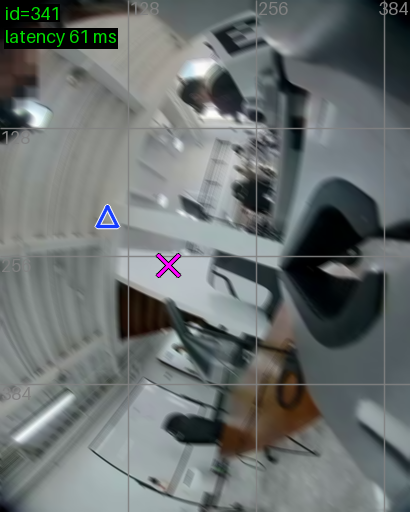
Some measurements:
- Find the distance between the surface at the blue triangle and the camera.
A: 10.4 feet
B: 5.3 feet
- B
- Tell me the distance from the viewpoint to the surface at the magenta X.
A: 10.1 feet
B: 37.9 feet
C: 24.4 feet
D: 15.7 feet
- A
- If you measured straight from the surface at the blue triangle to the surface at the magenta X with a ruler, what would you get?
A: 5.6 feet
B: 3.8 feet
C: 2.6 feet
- A
